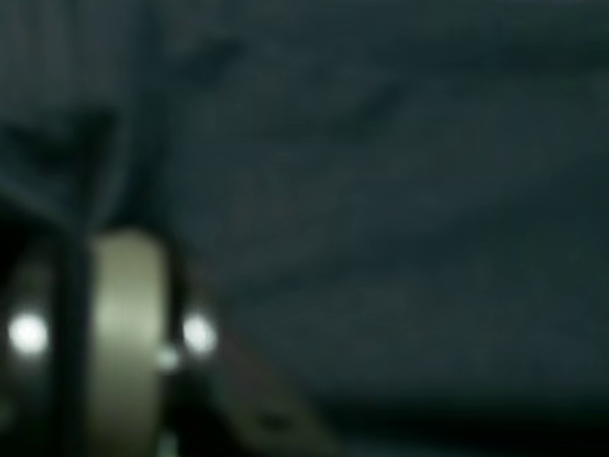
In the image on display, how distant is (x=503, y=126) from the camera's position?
16.1 cm

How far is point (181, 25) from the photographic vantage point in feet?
0.552

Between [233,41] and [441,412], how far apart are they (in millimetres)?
77

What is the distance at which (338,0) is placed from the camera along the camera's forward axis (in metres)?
0.170

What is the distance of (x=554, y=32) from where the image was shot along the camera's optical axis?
0.549 ft

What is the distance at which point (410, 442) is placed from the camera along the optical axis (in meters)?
0.151

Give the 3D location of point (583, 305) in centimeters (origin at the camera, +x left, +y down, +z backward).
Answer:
(-4.4, 1.4, -15.4)

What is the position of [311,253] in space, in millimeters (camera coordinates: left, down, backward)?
(0, 5, -158)

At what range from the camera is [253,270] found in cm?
15.8

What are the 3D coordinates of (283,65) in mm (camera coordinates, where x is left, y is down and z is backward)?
(5, -29, -165)

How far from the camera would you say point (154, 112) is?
6.35 inches

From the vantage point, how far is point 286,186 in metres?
0.161

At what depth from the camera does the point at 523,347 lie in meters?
0.152
